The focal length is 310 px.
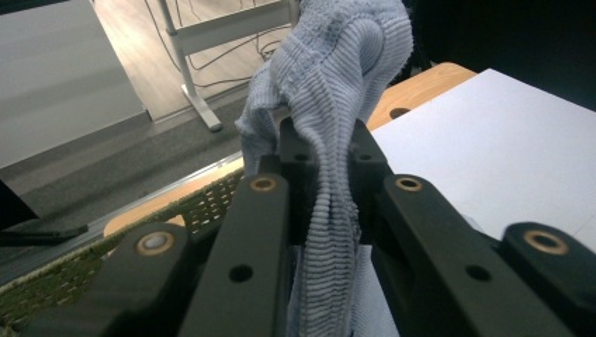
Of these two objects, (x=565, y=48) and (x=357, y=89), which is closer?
(x=357, y=89)

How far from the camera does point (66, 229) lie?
1211 millimetres

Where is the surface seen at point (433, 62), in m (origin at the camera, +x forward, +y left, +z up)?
(1.623, -0.726, 0.568)

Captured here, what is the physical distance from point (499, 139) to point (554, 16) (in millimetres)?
983

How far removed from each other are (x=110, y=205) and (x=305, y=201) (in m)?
1.445

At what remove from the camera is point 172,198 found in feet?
1.553

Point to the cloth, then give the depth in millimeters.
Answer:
(331, 106), 94 millimeters

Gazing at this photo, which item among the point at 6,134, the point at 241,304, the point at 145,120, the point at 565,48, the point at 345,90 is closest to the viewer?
the point at 241,304

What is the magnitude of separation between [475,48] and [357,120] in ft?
5.272

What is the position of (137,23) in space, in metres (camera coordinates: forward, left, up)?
(2.702, 1.436, 1.299)

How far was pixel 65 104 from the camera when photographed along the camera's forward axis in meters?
1.369

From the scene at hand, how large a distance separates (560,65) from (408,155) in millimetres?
1085

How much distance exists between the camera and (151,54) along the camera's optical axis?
226.0cm

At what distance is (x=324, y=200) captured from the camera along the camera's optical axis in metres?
0.089

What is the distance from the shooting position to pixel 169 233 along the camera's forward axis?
0.217ft

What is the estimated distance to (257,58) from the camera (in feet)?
7.082

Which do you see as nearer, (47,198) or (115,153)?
(47,198)

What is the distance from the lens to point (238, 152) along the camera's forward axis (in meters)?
1.491
